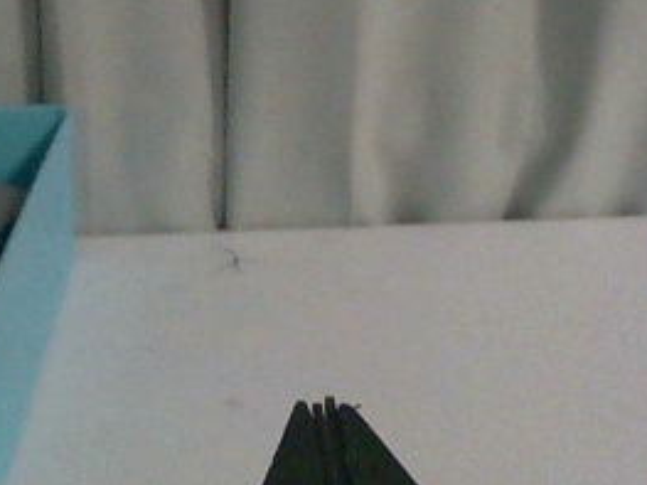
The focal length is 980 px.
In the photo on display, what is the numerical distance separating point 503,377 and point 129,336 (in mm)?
212

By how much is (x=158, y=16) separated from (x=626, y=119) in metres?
0.312

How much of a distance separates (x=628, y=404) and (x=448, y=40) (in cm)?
23.9

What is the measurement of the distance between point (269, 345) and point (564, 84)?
0.260 m

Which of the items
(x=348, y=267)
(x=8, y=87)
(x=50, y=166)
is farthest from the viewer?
(x=348, y=267)

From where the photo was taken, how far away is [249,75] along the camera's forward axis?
1.975 ft

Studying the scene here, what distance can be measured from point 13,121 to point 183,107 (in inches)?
4.20

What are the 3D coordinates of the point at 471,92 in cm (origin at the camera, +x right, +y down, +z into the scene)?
(9.3, -9.7, 63.9)

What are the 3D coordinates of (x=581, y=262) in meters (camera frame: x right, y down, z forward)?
(0.165, 0.012, 0.657)

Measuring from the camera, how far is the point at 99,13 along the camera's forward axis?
563 mm

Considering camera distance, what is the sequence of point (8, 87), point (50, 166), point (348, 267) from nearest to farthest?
point (50, 166)
point (8, 87)
point (348, 267)

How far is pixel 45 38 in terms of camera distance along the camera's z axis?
571 millimetres

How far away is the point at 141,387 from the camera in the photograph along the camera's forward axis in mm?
530

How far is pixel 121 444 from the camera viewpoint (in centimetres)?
49.3

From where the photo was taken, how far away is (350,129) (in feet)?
2.072

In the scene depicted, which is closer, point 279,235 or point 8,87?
point 8,87

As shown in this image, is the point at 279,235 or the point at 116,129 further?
the point at 279,235

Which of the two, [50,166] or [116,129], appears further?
[116,129]

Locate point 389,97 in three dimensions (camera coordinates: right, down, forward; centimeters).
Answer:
(4.1, -9.4, 63.5)

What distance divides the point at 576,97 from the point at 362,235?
16.4 centimetres

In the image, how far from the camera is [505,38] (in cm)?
62.5

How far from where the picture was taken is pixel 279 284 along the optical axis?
61.8 cm

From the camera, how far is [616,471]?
0.499 meters
